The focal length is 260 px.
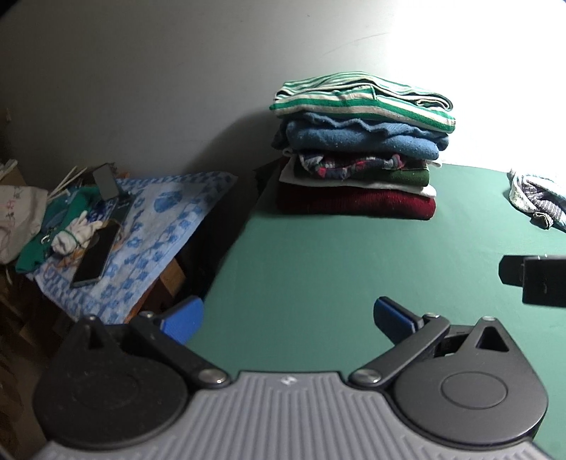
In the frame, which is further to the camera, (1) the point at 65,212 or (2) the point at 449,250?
(1) the point at 65,212

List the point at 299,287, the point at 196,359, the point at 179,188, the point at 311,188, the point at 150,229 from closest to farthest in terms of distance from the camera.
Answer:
the point at 196,359
the point at 299,287
the point at 311,188
the point at 150,229
the point at 179,188

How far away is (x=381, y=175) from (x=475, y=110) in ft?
1.129

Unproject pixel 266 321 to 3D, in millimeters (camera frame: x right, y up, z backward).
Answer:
(-29, -99, -295)

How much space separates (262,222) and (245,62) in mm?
356

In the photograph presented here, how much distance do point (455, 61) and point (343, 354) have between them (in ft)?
1.879

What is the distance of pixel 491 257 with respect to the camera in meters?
0.312

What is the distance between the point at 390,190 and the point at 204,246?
1.612 feet

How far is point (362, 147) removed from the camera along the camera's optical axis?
33.9 centimetres

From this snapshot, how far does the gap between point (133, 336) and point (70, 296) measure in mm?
463

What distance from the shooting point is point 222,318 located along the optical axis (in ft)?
0.993

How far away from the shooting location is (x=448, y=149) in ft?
1.671

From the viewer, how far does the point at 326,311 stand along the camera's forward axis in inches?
11.67

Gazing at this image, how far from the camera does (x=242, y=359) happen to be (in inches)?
10.28

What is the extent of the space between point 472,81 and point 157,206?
74.3 cm

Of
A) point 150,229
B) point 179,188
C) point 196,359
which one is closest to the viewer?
point 196,359

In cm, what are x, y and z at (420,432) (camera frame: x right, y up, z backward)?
(2.7, -4.2, -3.9)

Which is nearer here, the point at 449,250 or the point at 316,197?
the point at 449,250

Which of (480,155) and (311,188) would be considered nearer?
(311,188)

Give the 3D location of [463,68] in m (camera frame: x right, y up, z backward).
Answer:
(0.360, 0.349, -0.378)

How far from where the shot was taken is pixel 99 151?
68.2 cm

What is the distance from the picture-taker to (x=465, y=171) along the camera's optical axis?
494mm

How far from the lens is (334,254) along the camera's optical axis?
0.360m
